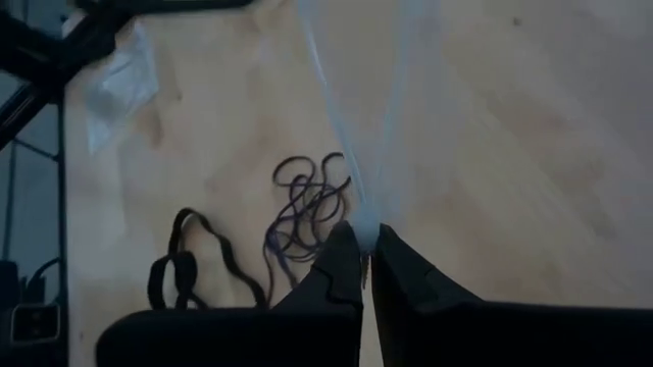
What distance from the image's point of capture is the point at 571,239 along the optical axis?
7.58 inches

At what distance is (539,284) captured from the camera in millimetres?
194

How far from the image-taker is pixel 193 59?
0.421 m

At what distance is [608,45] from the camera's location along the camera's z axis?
21.1 cm

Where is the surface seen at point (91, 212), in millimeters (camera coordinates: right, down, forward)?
(-315, 37, 434)

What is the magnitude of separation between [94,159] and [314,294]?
1.728 ft

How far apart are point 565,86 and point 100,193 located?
1.690ft

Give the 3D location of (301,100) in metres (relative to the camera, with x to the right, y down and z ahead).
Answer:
(-0.026, -0.081, 0.318)

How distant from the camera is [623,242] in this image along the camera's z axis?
181 millimetres

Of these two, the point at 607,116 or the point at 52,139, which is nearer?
the point at 607,116

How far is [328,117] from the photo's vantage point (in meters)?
0.298

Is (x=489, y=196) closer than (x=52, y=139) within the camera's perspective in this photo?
Yes

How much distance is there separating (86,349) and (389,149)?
394 millimetres

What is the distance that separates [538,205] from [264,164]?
22.5cm

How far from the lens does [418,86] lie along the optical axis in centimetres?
26.6

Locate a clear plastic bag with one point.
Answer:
[356, 112]

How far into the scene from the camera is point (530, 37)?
0.773 ft

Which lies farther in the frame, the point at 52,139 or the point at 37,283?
the point at 52,139
